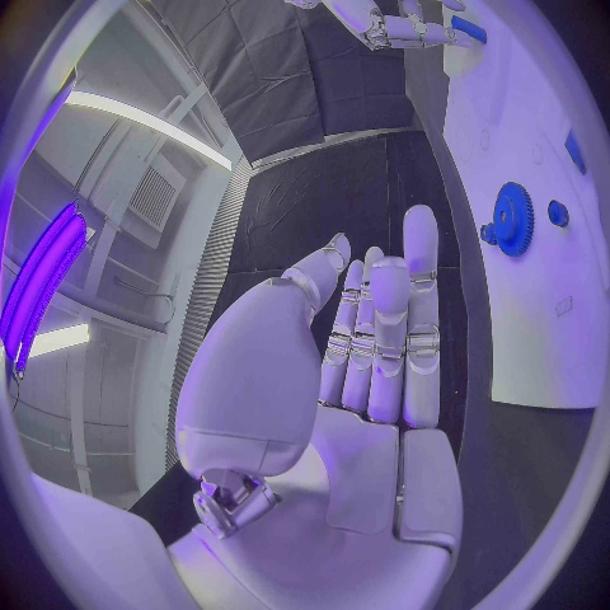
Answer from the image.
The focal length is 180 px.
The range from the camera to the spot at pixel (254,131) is 1.011 m.
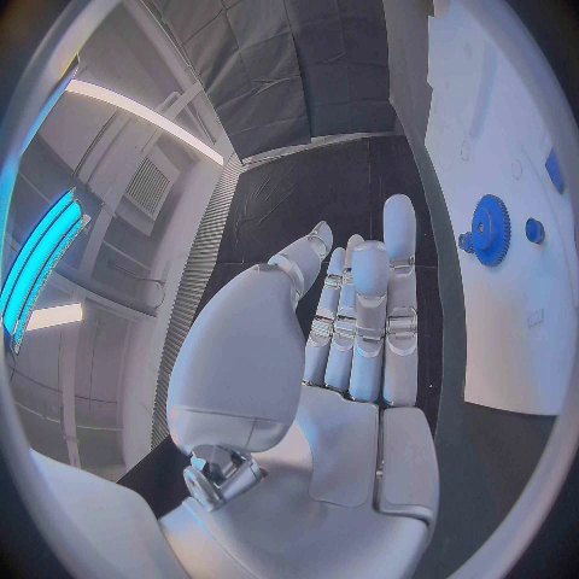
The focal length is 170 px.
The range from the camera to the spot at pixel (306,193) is 0.972 m.
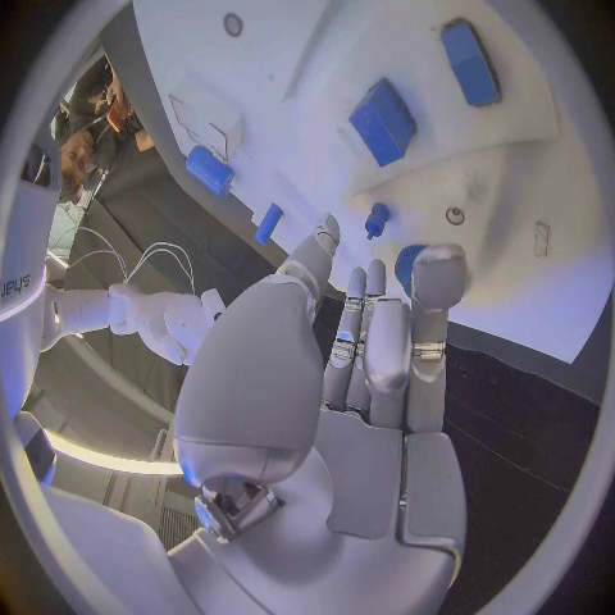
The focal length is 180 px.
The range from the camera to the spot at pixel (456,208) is 0.060 m.
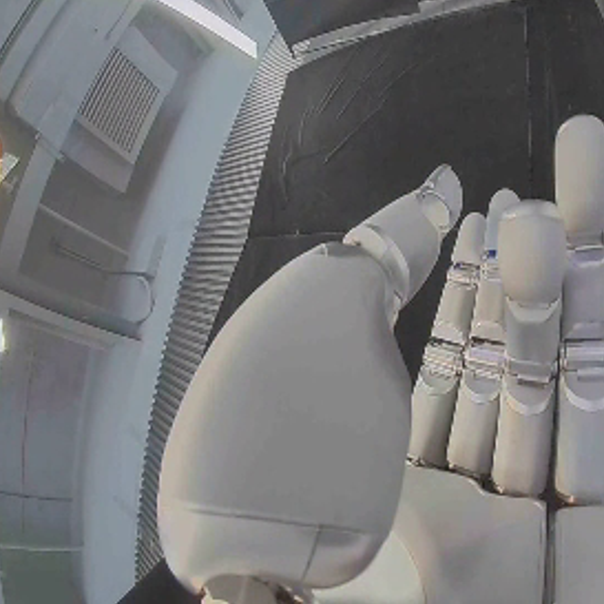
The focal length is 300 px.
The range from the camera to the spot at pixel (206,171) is 1.653 m.
